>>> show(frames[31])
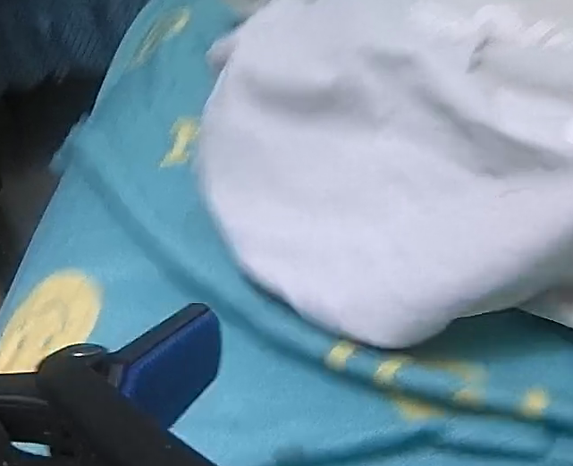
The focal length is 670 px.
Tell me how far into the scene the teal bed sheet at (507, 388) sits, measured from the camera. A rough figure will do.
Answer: 22cm
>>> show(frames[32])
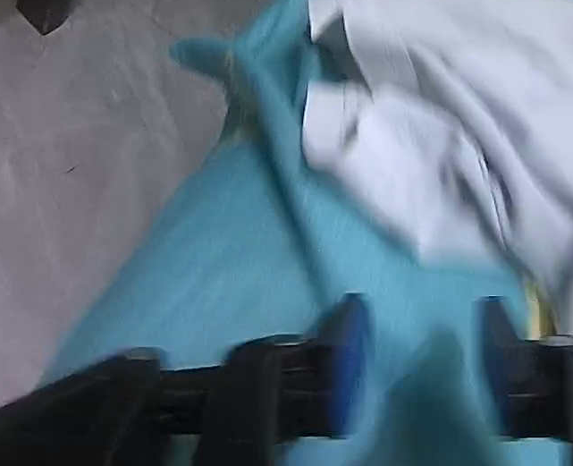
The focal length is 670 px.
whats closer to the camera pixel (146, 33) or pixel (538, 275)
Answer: Pixel (538, 275)
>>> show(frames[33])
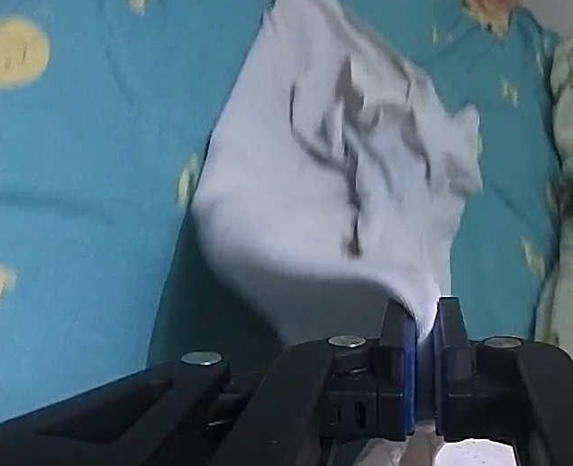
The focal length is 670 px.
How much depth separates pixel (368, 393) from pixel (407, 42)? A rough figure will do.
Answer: 76cm
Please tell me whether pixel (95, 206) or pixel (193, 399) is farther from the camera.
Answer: Pixel (95, 206)
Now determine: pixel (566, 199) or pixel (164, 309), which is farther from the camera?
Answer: Pixel (566, 199)
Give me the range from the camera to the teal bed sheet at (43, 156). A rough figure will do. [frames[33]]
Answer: 42cm
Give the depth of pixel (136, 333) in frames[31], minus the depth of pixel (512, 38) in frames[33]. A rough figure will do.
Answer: -88cm
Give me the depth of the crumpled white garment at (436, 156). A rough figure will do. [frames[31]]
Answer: 27cm
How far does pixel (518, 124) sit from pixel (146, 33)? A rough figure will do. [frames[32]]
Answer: 57cm
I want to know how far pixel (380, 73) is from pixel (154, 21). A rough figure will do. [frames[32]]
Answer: 56cm
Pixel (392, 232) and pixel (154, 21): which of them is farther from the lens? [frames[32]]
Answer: Pixel (154, 21)
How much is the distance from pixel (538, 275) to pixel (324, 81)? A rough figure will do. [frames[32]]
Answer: 10cm
